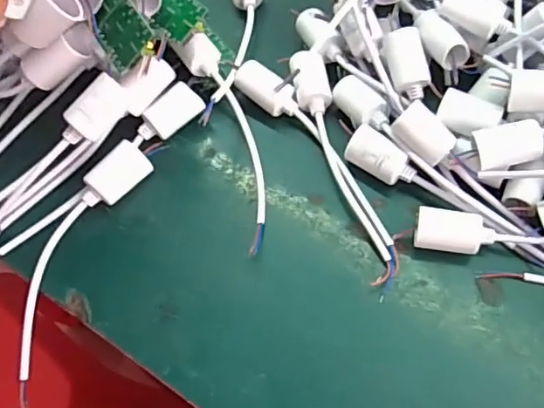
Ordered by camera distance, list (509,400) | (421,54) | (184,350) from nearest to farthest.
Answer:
1. (509,400)
2. (184,350)
3. (421,54)

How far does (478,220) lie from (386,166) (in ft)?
0.251

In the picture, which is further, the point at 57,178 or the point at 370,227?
the point at 57,178

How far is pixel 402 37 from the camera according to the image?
418mm

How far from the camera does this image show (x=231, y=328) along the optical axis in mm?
383

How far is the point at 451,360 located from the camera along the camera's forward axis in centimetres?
35.4

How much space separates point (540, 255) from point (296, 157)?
197mm

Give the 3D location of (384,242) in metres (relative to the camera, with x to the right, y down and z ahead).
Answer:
(0.081, 0.028, 0.389)

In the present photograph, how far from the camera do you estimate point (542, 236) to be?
14.33 inches

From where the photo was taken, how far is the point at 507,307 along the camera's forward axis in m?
0.365

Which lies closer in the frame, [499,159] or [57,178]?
[499,159]

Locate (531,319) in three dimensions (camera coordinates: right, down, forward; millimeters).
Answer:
(176, 79, 359)

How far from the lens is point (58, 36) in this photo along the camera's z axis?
0.404 m

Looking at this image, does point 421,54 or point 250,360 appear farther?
point 421,54

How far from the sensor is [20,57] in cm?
42.8

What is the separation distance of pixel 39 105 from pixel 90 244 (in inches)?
5.27

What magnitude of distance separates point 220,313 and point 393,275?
0.124 meters

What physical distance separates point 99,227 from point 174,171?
0.070 meters

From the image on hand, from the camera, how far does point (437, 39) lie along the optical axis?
41.3 cm

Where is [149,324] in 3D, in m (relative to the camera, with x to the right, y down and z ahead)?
(-0.083, 0.083, 0.384)

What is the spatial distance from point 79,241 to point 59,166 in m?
0.062

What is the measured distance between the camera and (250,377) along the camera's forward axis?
367 millimetres

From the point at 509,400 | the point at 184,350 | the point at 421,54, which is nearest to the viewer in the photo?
the point at 509,400
